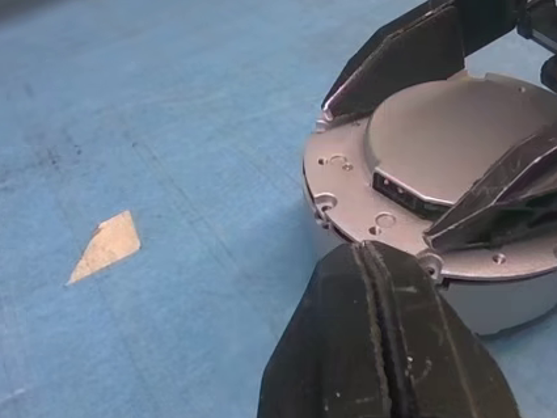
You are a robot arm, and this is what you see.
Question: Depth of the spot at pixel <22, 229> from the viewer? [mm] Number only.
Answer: 219

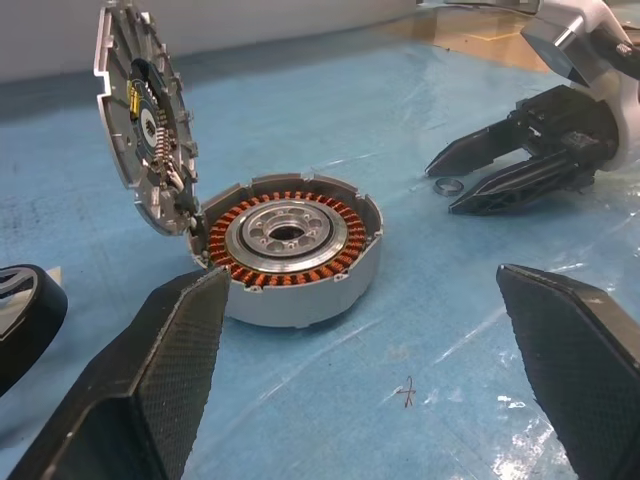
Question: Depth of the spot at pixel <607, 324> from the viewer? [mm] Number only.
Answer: 68

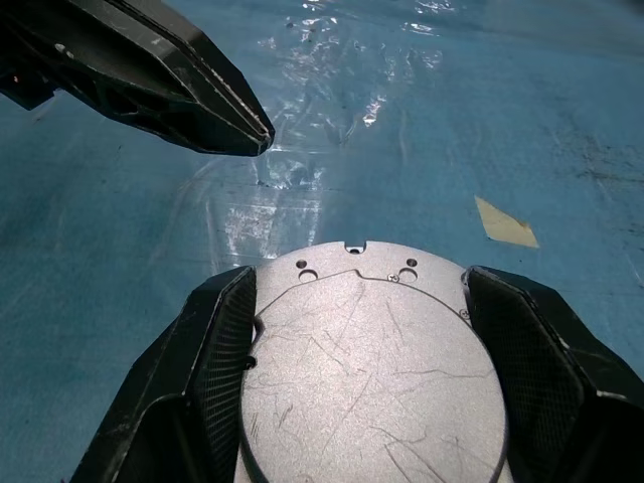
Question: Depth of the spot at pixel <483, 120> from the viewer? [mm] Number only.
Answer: 245

